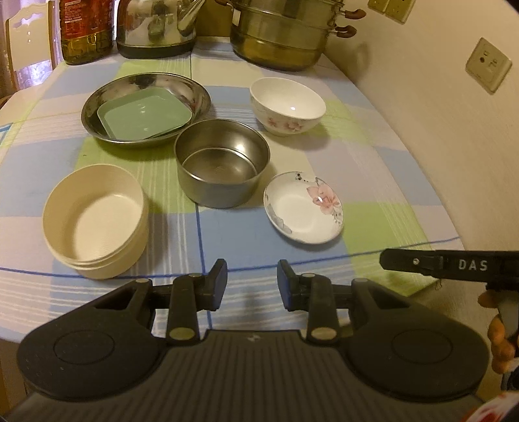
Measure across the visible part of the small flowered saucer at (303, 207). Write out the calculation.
Actual size ~ 10.7 cm
Opposite edges: (265, 188), (343, 228)
Size in pixels = sqrt((343 - 265)**2 + (228 - 188)**2) = 88 px
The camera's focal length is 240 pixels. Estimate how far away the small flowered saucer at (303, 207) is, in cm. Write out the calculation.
Distance from the camera = focal length * actual size / size in pixels = 240 * 10.7 / 88 = 29.2 cm
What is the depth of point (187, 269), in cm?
23.8
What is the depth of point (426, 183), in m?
0.414
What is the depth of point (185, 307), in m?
0.075
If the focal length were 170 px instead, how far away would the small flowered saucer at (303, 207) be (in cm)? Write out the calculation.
Distance from the camera = focal length * actual size / size in pixels = 170 * 10.7 / 88 = 20.7 cm
